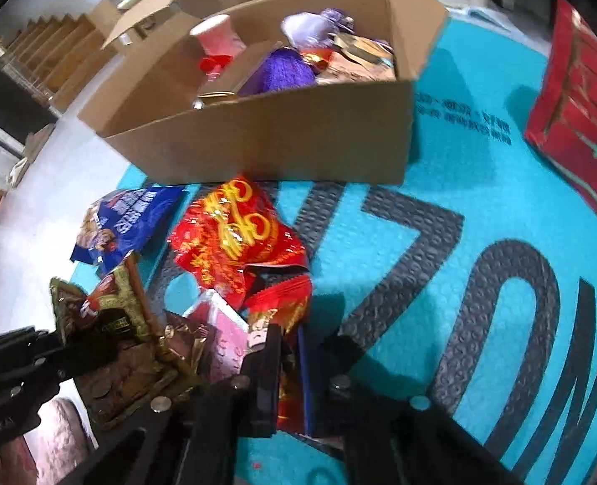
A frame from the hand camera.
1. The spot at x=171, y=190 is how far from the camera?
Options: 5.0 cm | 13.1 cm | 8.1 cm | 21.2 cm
21.2 cm
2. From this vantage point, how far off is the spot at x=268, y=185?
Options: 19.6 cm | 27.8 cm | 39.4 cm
19.6 cm
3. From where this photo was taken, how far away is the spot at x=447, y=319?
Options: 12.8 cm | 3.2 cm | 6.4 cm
12.8 cm
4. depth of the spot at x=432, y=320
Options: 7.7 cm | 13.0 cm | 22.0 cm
13.0 cm
